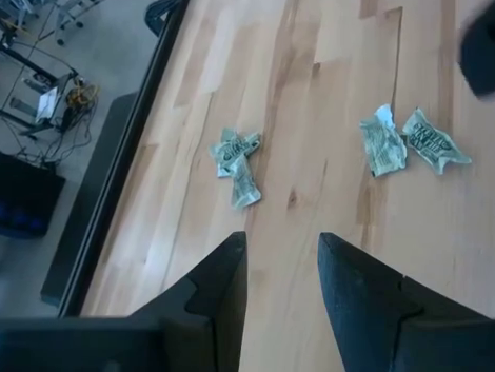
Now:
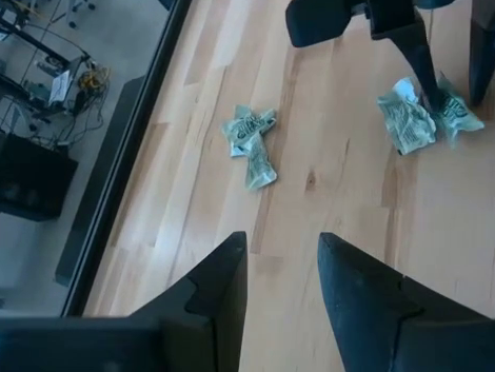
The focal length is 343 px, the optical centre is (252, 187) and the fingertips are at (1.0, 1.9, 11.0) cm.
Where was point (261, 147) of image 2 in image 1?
[246, 168]
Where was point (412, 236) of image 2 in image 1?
[383, 250]
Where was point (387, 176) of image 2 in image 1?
[361, 195]
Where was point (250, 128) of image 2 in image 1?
[235, 150]
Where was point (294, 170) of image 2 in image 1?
[277, 190]
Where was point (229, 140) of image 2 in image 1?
[215, 162]
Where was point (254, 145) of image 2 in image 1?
[239, 167]
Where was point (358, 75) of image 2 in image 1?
[335, 101]
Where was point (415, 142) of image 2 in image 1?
[388, 165]
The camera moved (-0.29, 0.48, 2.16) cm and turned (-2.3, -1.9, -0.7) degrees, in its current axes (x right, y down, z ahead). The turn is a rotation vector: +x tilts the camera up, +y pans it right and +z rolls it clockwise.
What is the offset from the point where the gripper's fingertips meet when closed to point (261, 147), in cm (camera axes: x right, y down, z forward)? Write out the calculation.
Same point in image 1: (246, 168)
Lens distortion: small
Corrected for the turn = (246, 168) rotated by (2.3, 1.9, 0.7) degrees = (258, 154)
Parallax in y = 154 − 147 = 7 px, too small to triangulate
Depth ≈ 32.3 cm
Right of the camera = (x − centre x) × depth / focal length = (261 − 252) × 32.3 / 343 = 0.8 cm
Down from the camera = (y − centre y) × depth / focal length = (147 − 187) × 32.3 / 343 = -3.8 cm
Offset = (right, down, depth) − fingertips = (0.8, -3.8, 32.3) − (1.0, 1.9, 11.0) = (-0.2, -5.7, 21.3) cm
Would closing now pinch that exact spot? no
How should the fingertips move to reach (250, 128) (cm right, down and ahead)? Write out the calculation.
Same point in image 1: (235, 150)
Lens distortion: small
Corrected for the turn = (235, 150) rotated by (2.3, 1.9, 0.7) degrees = (247, 136)
Parallax in y = 136 − 128 = 8 px, too small to triangulate
Depth ≈ 33.6 cm
Right of the camera = (x − centre x) × depth / focal length = (250 − 252) × 33.6 / 343 = -0.2 cm
Down from the camera = (y − centre y) × depth / focal length = (128 − 187) × 33.6 / 343 = -5.8 cm
Offset = (right, down, depth) − fingertips = (-0.2, -5.8, 33.6) − (1.0, 1.9, 11.0) = (-1.2, -7.7, 22.6) cm
Would closing now pinch that exact spot? no
